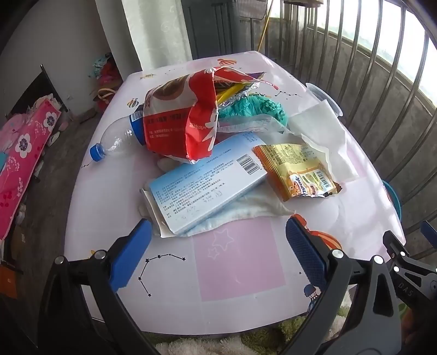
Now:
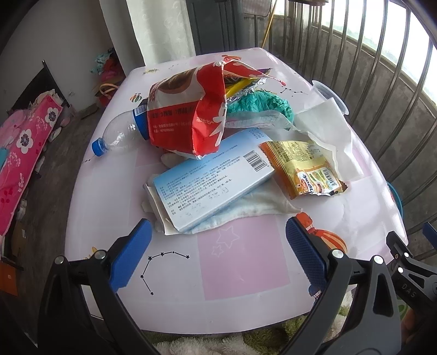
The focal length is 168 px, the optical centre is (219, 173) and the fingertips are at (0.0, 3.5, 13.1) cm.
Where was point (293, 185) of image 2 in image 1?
[286, 187]
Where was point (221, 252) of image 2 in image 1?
[216, 254]
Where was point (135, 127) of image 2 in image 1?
[131, 133]
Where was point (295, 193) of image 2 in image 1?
[288, 196]
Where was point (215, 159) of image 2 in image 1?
[209, 163]
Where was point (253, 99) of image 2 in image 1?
[246, 103]
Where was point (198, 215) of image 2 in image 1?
[193, 218]
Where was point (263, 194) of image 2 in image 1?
[257, 197]
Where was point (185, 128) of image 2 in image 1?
[179, 133]
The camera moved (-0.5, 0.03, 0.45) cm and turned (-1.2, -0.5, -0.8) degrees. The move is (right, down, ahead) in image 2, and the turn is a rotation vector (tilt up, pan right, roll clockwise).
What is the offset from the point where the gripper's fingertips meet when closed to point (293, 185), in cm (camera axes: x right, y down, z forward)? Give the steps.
Same point in image 1: (286, 187)
Lens distortion: small
Corrected for the turn = (286, 187) rotated by (1.2, 0.5, 0.8) degrees = (287, 184)
Parallax in x = 287 − 293 = -6 px, too small to triangulate
Estimated depth ≈ 16.4 cm
Right of the camera ≈ 7.9 cm
Down from the camera ≈ 1.2 cm
Offset = (right, down, depth) − fingertips = (7.9, 1.2, 16.4) − (0.0, 3.5, 13.1) = (7.9, -2.3, 3.3) cm
Between the fingers? no
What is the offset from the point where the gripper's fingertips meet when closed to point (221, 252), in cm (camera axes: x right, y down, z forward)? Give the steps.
Same point in image 1: (216, 254)
Lens distortion: small
Corrected for the turn = (216, 254) rotated by (1.2, 0.5, 0.8) degrees = (216, 250)
Parallax in x = 216 − 221 = -5 px, too small to triangulate
Estimated depth ≈ 17.3 cm
Right of the camera ≈ 0.2 cm
Down from the camera ≈ 8.8 cm
Offset = (right, down, depth) − fingertips = (0.2, 8.8, 17.3) − (0.0, 3.5, 13.1) = (0.2, 5.3, 4.2) cm
Between the fingers? no
